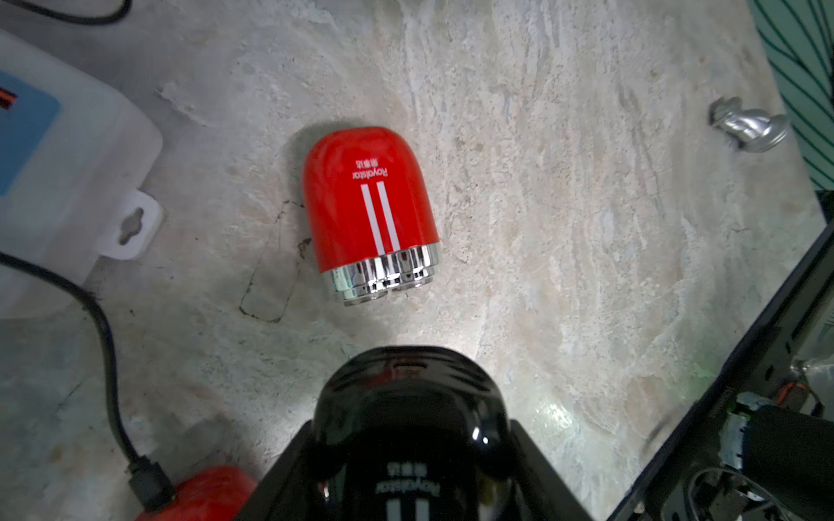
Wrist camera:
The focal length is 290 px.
Q1. Can I get the width of the red shaver?
A1. 53 mm

Q2. What is the depth value of the black plug @ <152, 485>?
A2. 108 mm

